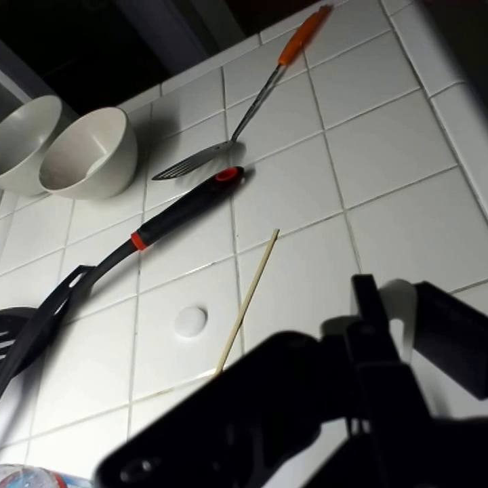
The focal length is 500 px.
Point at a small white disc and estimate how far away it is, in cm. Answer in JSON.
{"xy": [190, 322], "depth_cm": 44.5}
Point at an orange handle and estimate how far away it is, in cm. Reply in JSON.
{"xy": [301, 39], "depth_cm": 60.8}
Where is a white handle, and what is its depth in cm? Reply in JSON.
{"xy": [398, 296], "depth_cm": 14.8}
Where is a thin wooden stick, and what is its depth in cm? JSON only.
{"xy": [249, 296], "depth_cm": 43.3}
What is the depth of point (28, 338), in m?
0.478
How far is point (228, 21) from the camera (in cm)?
185.2
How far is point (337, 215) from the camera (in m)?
0.442
